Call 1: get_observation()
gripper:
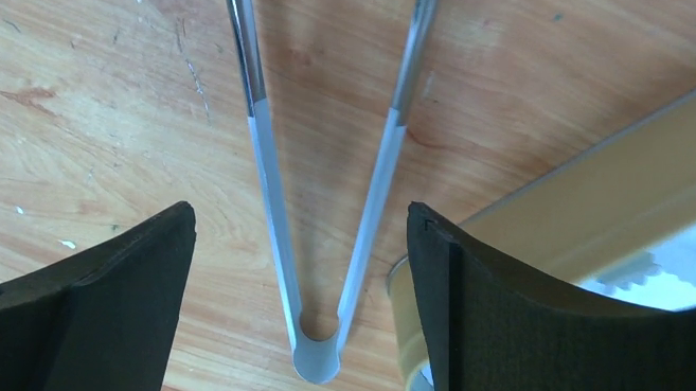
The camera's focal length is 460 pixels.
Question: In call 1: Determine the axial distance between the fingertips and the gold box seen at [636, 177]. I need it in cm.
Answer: 1.4

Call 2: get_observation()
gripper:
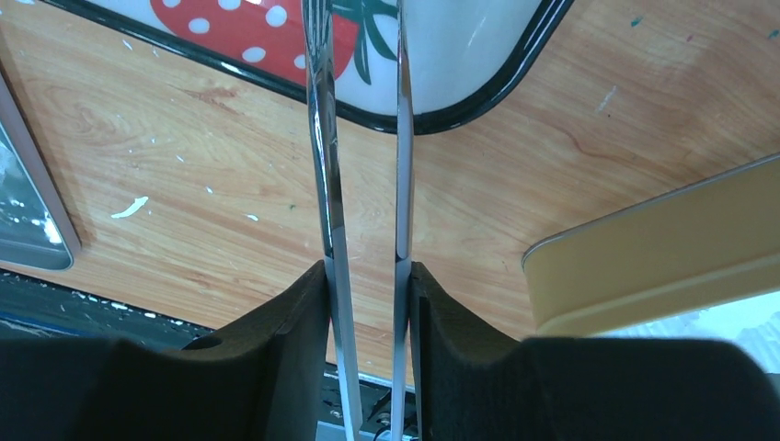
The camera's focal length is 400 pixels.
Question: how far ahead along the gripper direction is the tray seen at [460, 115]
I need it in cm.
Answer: 4.1

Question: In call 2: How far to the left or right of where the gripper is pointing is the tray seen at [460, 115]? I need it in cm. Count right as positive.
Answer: +3.3

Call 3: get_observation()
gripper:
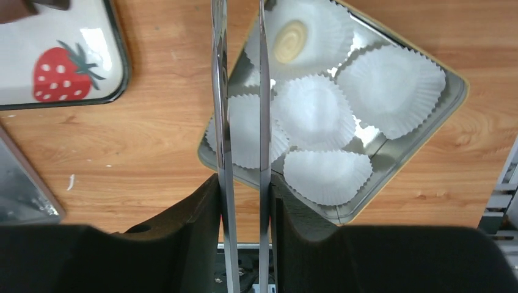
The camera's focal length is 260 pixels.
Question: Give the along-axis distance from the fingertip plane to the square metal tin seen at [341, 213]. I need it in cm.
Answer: 5.0

